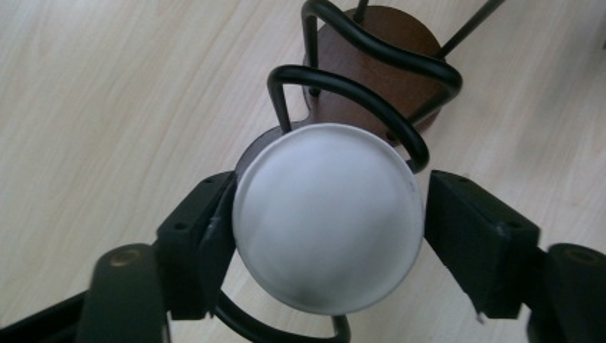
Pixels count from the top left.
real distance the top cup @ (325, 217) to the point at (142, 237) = 8 in
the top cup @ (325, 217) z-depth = 3 in
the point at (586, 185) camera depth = 9 in
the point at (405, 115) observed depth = 9 in
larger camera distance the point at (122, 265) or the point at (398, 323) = the point at (398, 323)
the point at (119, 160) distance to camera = 9 in
